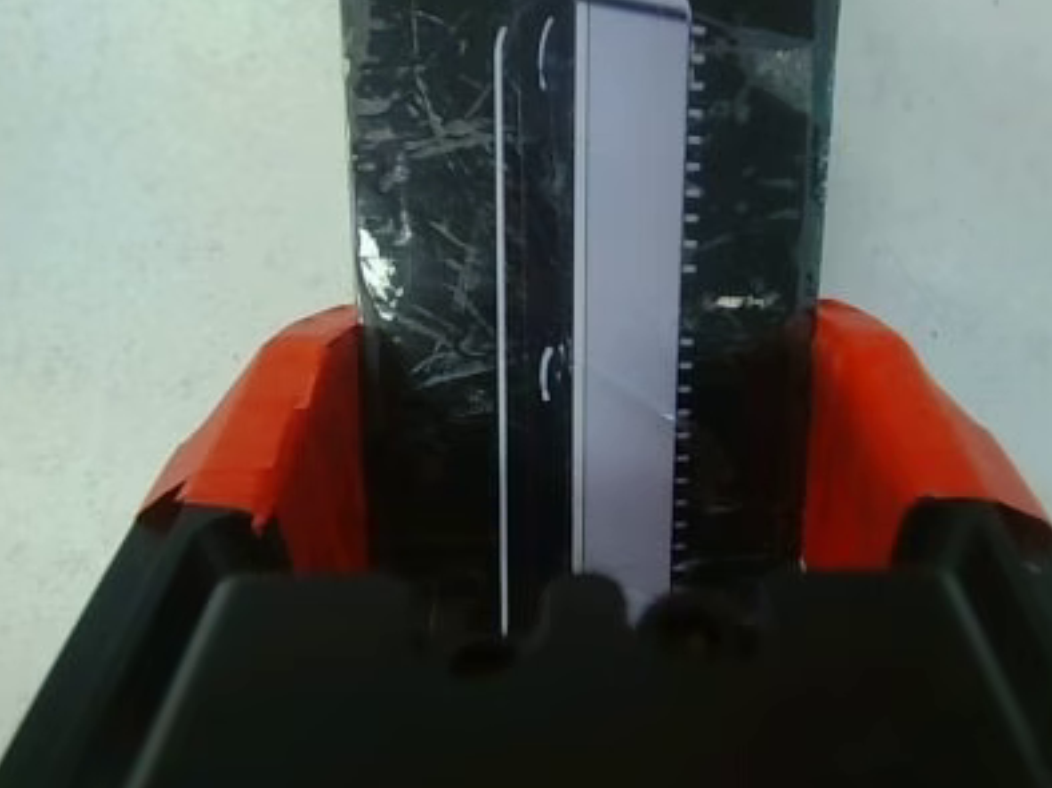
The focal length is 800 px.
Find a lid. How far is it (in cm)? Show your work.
Location: (596, 239)
Edges: (358, 231), (817, 238)
Size in the image = sqrt((817 - 358)^2 + (238 - 231)^2) = 459 px
Physical size ≈ 5.8 cm
Depth = focal length * physical size / size in the image = 800 * 5.8 / 459 = 10.1 cm
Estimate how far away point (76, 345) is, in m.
0.132
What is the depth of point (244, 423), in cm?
8.7
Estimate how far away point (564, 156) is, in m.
0.098
